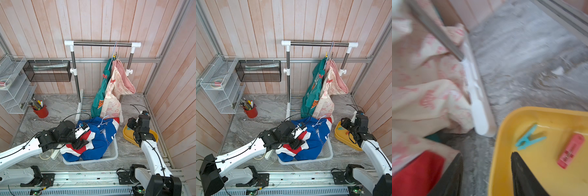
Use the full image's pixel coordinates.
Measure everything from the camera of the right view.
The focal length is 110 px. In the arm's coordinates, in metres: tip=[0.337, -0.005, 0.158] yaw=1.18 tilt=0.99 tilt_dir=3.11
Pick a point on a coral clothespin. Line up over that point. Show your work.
Coral clothespin: pixel (570, 151)
Spot straight below the gripper: (524, 154)
Gap right in the picture ≈ 0.076 m
Gap up in the picture ≈ 0.007 m
Picture right, in the arm's axes = (cos(yaw), sin(yaw)) = (cos(1.18), sin(1.18)) = (0.381, 0.925)
Picture up, in the arm's axes = (-sin(yaw), cos(yaw)) = (-0.925, 0.381)
Move = gap right × picture right + gap up × picture up = 0.076 × (0.381, 0.925) + 0.007 × (-0.925, 0.381) = (0.022, 0.073) m
New position = tip + move = (0.337, -0.005) + (0.022, 0.073) = (0.359, 0.068) m
Length of the move = √(0.022² + 0.073²) = 0.076 m
Lined up before the move (within 0.02 m)? 0.076 ≥ 0.02, so no
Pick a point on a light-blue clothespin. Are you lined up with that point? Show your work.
Light-blue clothespin: pixel (526, 139)
Spot straight below the gripper: (524, 154)
Gap right in the picture ≈ 0.009 m
Gap up in the picture ≈ 0.025 m
Picture right, in the arm's axes = (cos(yaw), sin(yaw)) = (cos(1.18), sin(1.18)) = (0.381, 0.925)
Picture up, in the arm's axes = (-sin(yaw), cos(yaw)) = (-0.925, 0.381)
Move = gap right × picture right + gap up × picture up = 0.009 × (0.381, 0.925) + 0.025 × (-0.925, 0.381) = (-0.020, 0.018) m
New position = tip + move = (0.337, -0.005) + (-0.020, 0.018) = (0.317, 0.013) m
Length of the move = √((-0.020)² + 0.018²) = 0.027 m
Lined up (within 0.02 m)? 0.027 ≥ 0.02, so no
